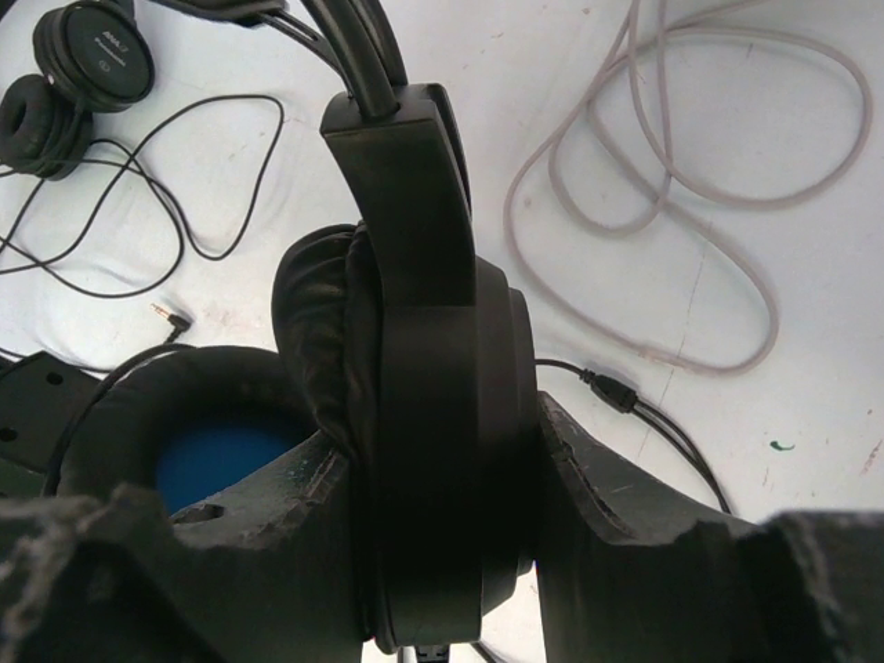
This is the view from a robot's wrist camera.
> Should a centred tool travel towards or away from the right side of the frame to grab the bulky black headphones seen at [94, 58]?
away from
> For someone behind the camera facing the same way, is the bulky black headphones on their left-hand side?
yes
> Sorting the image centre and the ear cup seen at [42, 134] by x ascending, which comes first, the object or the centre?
the object
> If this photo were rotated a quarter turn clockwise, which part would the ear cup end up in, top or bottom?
top
